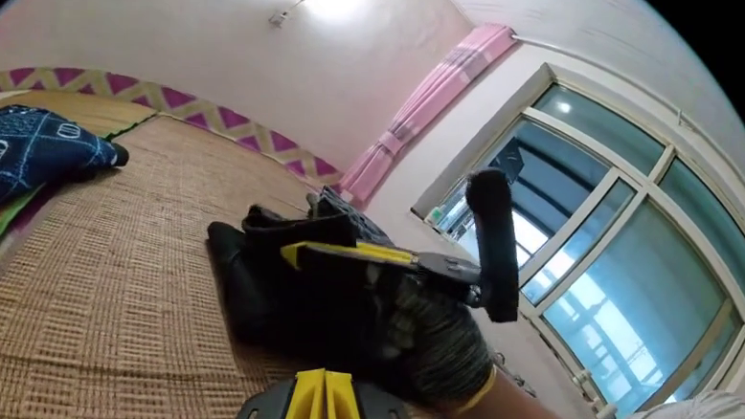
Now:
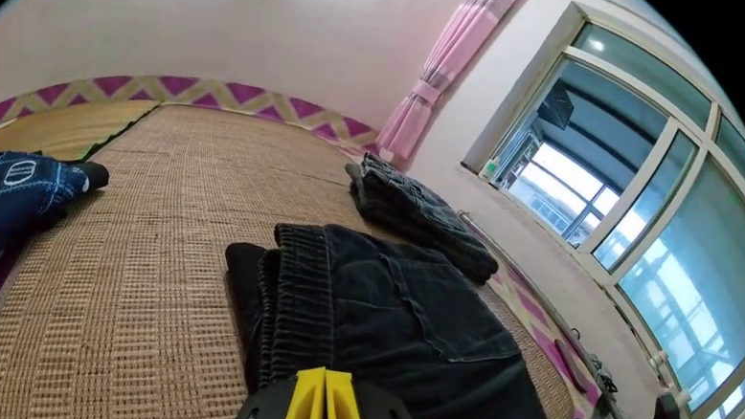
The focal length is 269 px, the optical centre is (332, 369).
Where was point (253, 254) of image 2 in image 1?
[231, 235]
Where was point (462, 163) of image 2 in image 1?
[412, 208]
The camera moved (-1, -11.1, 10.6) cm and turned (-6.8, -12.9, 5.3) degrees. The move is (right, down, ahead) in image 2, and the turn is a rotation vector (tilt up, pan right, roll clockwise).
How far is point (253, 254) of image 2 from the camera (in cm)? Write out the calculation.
Match in image 1: (231, 235)
Lens distortion: too large to triangulate
Depth ≈ 23.5 cm
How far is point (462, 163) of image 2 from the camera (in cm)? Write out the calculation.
Match in image 1: (412, 208)
Lens distortion: too large to triangulate
Depth ≈ 113.6 cm
